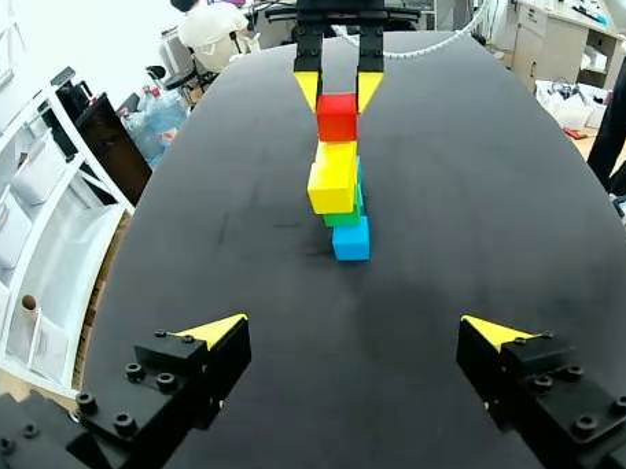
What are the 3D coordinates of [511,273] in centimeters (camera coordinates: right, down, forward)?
(18.1, 4.0, 22.0)

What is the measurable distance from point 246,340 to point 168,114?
2.122 metres

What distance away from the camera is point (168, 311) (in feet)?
0.914

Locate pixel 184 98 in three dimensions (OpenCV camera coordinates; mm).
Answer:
(-1134, -1124, 2098)

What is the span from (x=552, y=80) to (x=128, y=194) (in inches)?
116.07

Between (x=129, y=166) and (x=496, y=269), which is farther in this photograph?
(x=129, y=166)

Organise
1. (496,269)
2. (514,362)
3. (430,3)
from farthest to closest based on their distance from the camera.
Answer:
1. (430,3)
2. (496,269)
3. (514,362)

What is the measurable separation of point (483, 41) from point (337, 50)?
217.3 centimetres

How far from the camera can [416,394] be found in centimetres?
18.8

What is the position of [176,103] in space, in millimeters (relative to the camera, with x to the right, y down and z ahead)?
(-1015, -907, 1763)

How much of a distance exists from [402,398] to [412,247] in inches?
5.49

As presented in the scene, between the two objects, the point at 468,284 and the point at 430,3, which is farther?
the point at 430,3

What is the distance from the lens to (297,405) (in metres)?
0.204

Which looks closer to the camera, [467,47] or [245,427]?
[245,427]

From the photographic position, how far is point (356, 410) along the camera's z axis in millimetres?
192

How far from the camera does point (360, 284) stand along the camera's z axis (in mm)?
254

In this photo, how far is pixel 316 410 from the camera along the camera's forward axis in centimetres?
19.8

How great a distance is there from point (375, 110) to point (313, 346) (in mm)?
347

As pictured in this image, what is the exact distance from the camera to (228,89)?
57.4 centimetres

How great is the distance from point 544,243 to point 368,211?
0.633 feet

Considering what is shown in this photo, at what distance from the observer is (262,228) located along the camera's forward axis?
316 millimetres

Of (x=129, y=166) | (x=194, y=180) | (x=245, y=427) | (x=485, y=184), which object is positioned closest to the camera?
(x=245, y=427)

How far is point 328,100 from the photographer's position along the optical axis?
216mm
